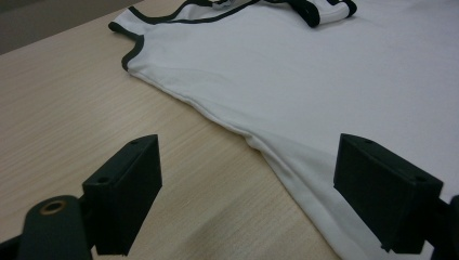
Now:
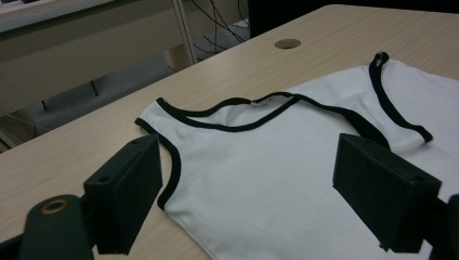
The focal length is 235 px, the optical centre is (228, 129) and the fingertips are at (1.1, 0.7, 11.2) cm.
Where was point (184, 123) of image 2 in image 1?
[152, 23]
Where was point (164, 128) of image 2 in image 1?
[134, 28]
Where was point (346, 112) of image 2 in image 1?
[292, 0]
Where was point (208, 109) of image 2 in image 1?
[174, 10]
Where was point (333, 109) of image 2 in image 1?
[282, 1]
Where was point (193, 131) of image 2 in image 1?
[159, 25]
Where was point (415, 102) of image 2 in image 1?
out of view
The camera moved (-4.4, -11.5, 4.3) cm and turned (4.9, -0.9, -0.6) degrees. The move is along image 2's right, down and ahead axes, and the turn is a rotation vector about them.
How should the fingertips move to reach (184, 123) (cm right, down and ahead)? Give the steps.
Match in image 1: (152, 23)
Lens distortion: small
Corrected for the turn = (152, 23) rotated by (-4.9, 0.9, 0.6) degrees = (160, 46)
Disparity in y = 46 - 123 = -77 px
Pixels from centre = 46 - 129 = -83 px
Depth = (focal length * move down - pixels from centre * move ahead) / disparity = (235 * (-11.5) - (-83) * 4.3) / (-77) = (-2702.5 - (-356.9)) / (-77) = -2345.6 / (-77) = 30.5 cm
Right of the camera = (x - centre x) * depth / focal length = (184 - 228) * 30.5 / 235 = -5.7 cm
Down from the camera = (y - centre y) * depth / focal length = (123 - 129) * 30.5 / 235 = -0.8 cm
Offset = (right, down, depth) - fingertips = (-5.7, -0.8, 30.5) - (1.1, 0.7, 11.2) = (-6.8, -1.5, 19.3) cm
Would the fingertips close on that exact spot? no
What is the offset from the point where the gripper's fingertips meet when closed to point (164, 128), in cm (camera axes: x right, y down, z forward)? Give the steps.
Match in image 1: (134, 28)
Lens distortion: small
Corrected for the turn = (134, 28) rotated by (-4.9, 0.9, 0.6) degrees = (142, 51)
Disparity in y = 51 - 128 = -77 px
Pixels from centre = 51 - 129 = -78 px
Depth = (focal length * move down - pixels from centre * move ahead) / disparity = (235 * (-11.5) - (-78) * 4.3) / (-77) = (-2702.5 - (-335.4)) / (-77) = -2367.1 / (-77) = 30.7 cm
Right of the camera = (x - centre x) * depth / focal length = (164 - 228) * 30.7 / 235 = -8.4 cm
Down from the camera = (y - centre y) * depth / focal length = (128 - 129) * 30.7 / 235 = -0.1 cm
Offset = (right, down, depth) - fingertips = (-8.4, -0.1, 30.7) - (1.1, 0.7, 11.2) = (-9.5, -0.8, 19.5) cm
Would the fingertips close on that exact spot? no
